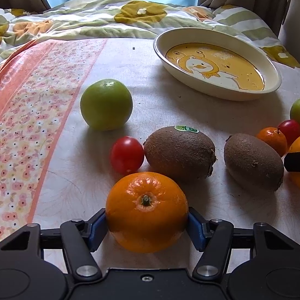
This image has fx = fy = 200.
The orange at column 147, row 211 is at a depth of 11.8 cm.
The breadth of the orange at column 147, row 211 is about 5.3 cm.
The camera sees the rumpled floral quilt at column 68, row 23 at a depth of 76.8 cm.
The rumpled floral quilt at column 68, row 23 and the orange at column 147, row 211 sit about 105.3 cm from each other.
